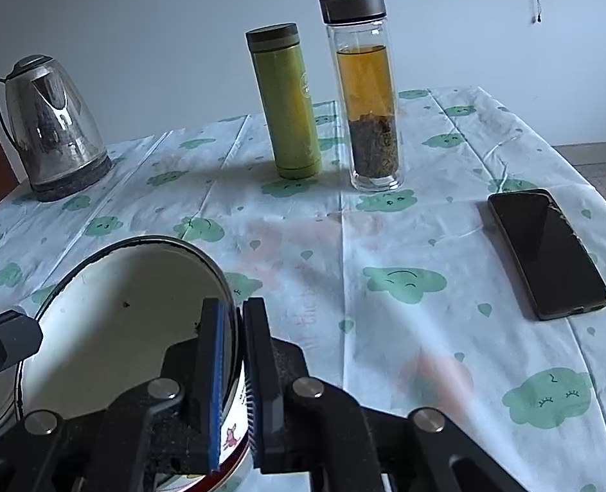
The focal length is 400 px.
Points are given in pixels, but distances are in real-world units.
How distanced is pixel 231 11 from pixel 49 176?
51.42 inches

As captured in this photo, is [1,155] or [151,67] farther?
[1,155]

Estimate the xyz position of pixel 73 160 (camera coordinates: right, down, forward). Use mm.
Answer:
(-382, -141, 572)

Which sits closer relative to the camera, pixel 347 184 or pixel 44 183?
pixel 347 184

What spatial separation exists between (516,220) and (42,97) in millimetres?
674

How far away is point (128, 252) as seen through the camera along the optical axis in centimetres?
16.4

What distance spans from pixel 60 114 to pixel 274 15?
1283 millimetres

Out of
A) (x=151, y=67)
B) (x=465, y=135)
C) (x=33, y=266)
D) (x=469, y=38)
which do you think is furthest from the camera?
(x=151, y=67)

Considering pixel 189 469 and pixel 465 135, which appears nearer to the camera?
pixel 189 469

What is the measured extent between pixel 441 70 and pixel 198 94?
3.818 ft

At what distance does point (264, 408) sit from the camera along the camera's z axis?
7.8cm

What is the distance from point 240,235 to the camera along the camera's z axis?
405 millimetres

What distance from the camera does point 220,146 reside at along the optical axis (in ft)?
2.021

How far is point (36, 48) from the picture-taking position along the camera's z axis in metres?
1.557

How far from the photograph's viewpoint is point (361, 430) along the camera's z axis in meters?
0.072

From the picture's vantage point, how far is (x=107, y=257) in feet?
0.535

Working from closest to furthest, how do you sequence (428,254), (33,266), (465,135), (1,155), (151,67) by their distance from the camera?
(428,254) → (33,266) → (465,135) → (151,67) → (1,155)

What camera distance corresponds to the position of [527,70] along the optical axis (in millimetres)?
1561

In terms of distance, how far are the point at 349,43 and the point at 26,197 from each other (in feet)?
2.109

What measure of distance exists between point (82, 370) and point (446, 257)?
291mm

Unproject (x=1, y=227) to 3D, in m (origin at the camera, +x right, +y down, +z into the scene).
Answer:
(-0.505, -0.020, 0.527)

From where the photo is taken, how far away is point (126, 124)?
72.81 inches

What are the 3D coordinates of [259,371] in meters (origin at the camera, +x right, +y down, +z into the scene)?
(-0.009, 0.029, 0.088)
